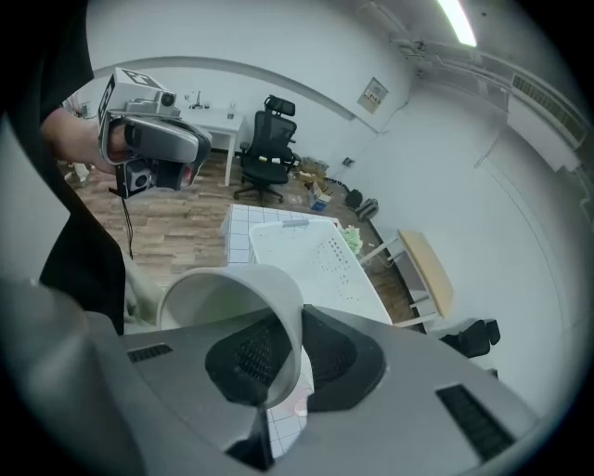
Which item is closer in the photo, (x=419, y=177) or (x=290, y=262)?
(x=290, y=262)

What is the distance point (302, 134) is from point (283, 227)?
100.56 inches

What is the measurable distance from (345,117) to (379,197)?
1625mm

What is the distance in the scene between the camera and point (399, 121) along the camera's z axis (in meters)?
1.89

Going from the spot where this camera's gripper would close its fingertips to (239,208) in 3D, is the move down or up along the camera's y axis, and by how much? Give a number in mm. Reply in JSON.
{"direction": "up", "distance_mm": 175}

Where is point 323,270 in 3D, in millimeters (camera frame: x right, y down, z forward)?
(87, 113, 468)

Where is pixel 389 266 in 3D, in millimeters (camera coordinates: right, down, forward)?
(1597, 516, 2181)

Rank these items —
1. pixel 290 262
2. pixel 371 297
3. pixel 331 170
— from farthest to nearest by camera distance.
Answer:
pixel 331 170
pixel 290 262
pixel 371 297

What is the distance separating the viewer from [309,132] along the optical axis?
2.15 metres

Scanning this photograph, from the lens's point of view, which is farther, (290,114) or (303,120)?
(303,120)

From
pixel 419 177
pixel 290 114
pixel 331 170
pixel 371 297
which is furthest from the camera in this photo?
pixel 331 170

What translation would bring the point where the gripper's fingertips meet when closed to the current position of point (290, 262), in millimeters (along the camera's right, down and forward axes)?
(-22, 41, 397)

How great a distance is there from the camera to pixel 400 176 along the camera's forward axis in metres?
2.07

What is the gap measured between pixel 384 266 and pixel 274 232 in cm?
239.9

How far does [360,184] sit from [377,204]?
2.146 ft

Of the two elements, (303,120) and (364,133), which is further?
(364,133)

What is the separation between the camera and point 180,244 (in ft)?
3.44

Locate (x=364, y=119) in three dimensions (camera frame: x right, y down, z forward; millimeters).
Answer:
(1240, -2199, 2031)

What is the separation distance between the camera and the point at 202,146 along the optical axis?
3.90 inches

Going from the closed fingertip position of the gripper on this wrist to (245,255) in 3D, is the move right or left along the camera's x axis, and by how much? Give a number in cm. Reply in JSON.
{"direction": "left", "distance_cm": 17.7}

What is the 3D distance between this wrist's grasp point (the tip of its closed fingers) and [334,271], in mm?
348

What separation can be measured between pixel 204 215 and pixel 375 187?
290.9 centimetres

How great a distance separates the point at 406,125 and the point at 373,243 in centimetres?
233.4

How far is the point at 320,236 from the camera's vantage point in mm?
452

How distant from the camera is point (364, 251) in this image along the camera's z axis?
2.11 m

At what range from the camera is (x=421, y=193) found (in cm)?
177.6

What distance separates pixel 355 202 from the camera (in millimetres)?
2717
